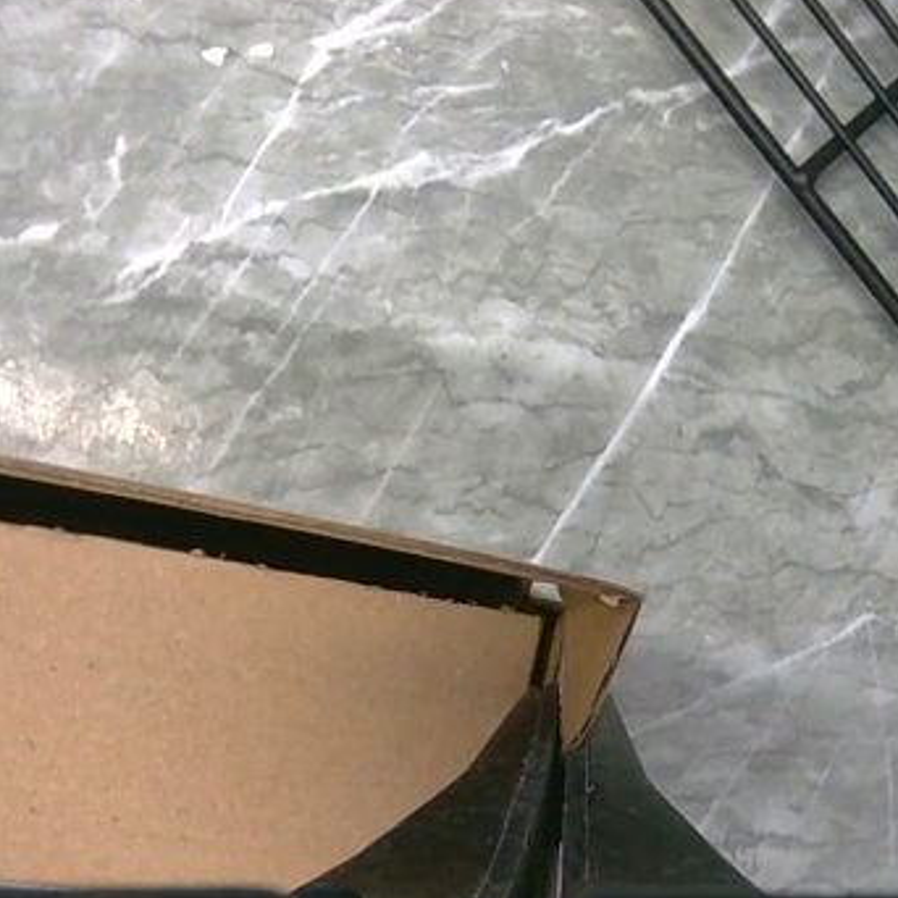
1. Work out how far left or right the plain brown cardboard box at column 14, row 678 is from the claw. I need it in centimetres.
Close to 7.5 centimetres left.
